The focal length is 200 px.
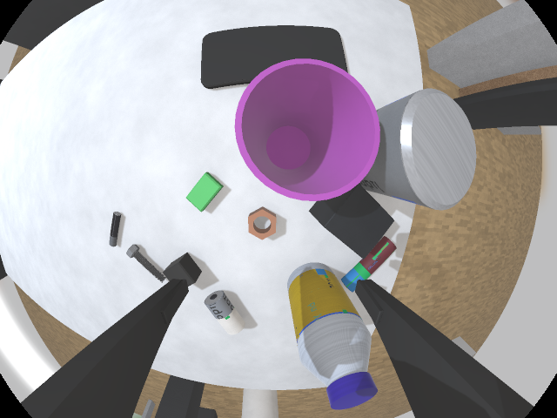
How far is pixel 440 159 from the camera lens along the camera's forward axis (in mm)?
83

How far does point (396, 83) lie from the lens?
6.84 inches

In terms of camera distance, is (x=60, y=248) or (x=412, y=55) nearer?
(x=412, y=55)

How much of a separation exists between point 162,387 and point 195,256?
8.524 feet

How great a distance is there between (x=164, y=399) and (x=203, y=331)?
1.31m

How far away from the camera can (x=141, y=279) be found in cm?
20.5

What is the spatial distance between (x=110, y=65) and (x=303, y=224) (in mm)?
319

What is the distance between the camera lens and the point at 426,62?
0.87 metres

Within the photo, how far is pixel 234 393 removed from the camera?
54.16 inches

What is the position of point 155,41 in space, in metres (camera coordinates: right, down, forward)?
(-0.146, -0.199, 0.147)

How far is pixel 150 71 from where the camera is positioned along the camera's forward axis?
0.16m

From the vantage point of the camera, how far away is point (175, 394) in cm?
78.4

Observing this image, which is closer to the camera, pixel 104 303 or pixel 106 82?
pixel 106 82

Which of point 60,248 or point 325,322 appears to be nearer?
point 325,322

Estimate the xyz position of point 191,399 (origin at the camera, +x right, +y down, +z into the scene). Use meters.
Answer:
(-0.568, 1.234, 0.796)

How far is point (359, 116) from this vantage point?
0.301 ft

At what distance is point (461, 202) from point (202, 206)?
68.61 inches
